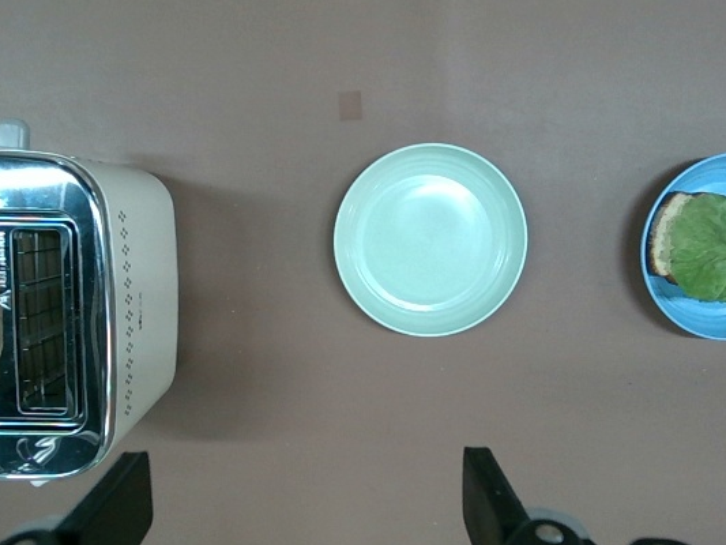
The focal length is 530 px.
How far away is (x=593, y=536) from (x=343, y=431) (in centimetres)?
31.6

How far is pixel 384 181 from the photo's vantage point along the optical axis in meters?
0.545

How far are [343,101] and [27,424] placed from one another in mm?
406

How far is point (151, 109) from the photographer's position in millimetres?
537

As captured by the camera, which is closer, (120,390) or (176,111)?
(120,390)

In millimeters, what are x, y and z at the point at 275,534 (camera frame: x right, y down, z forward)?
(-100, 300, 603)

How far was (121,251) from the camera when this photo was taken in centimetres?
40.1

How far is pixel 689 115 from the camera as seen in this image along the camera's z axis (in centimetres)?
56.6

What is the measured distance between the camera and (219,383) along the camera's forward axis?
577mm

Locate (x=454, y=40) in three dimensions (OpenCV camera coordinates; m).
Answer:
(0.094, -0.241, 0.544)

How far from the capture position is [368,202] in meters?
0.547

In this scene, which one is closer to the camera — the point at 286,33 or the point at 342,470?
the point at 286,33

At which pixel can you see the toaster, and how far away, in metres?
(139,297), 0.434 metres

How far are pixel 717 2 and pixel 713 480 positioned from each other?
524 mm

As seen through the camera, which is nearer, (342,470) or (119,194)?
(119,194)

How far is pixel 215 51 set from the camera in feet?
1.748

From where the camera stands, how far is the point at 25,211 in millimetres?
366

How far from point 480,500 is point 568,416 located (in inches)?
20.53
